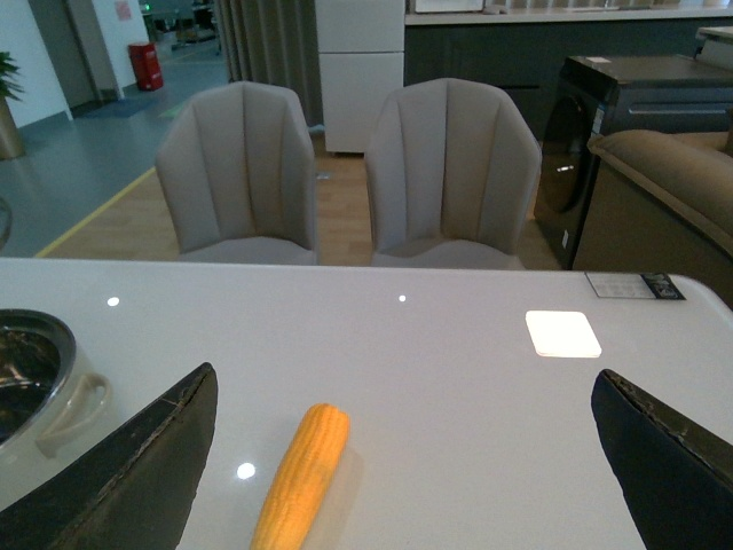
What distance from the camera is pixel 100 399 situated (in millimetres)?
396

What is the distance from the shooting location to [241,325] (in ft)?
2.247

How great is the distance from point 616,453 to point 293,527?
349 millimetres

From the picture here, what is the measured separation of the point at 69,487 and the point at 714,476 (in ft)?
0.315

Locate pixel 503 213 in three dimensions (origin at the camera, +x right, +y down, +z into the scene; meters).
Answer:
(0.363, -0.178, 1.211)

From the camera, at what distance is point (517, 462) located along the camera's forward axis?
477mm

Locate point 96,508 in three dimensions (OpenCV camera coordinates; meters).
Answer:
(-0.037, 0.031, 0.062)

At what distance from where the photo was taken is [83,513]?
0.061 meters

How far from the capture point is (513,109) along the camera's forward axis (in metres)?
1.116

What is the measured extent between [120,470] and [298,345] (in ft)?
1.915

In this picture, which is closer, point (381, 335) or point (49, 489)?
point (49, 489)

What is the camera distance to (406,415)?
528 millimetres

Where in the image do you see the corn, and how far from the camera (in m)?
(304,476), 0.408 m

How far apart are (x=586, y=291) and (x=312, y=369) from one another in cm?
46.8

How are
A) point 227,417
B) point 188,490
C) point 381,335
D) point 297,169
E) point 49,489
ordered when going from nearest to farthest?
1. point 49,489
2. point 188,490
3. point 227,417
4. point 381,335
5. point 297,169

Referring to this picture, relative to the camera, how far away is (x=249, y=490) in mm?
443

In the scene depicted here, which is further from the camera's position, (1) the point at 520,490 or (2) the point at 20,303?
(2) the point at 20,303

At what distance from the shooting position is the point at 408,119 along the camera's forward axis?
116.8 centimetres
